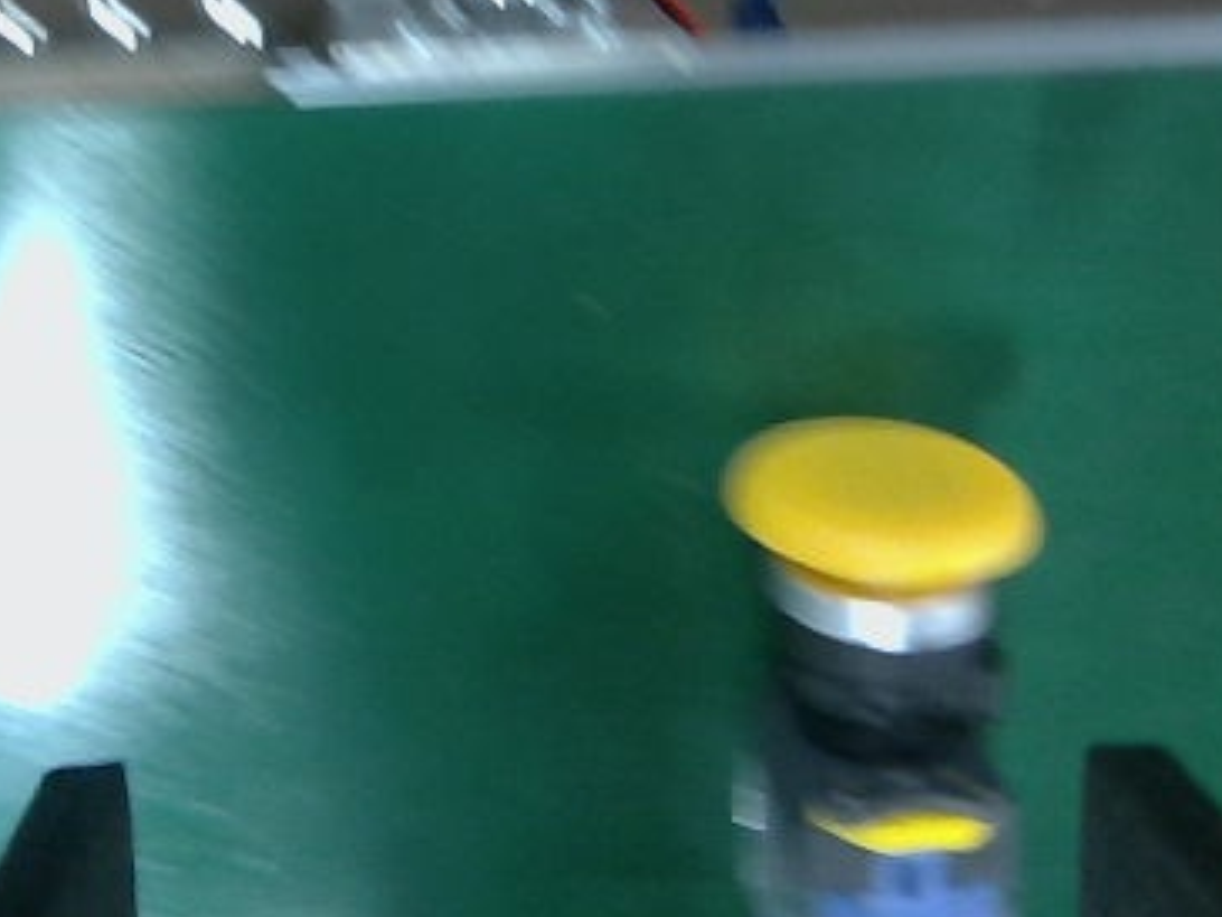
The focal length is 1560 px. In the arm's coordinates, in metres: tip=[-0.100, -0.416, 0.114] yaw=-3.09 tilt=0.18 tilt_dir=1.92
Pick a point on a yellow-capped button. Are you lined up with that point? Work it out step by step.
Yellow-capped button: pixel (884, 508)
Spot straight below the gripper: (535, 498)
Error right in the picture ~ 0.045 m
Error up in the picture ~ 0.006 m
Picture right, in the arm's axes = (cos(yaw), sin(yaw)) = (cos(-3.09), sin(-3.09)) = (-0.999, -0.052)
Picture up, in the arm's axes = (-sin(yaw), cos(yaw)) = (0.052, -0.999)
Move = error right * picture right + error up * picture up = 0.045 * (-0.999, -0.052) + 0.006 * (0.052, -0.999) = (-0.045, -0.008) m
Target = tip + move = (-0.100, -0.416) + (-0.045, -0.008) = (-0.145, -0.424) m
Length of the move = sqrt((-0.045)**2 + (-0.008)**2) = 0.046 m
Lined up (within 0.02 m)? 0.046 >= 0.02, so no
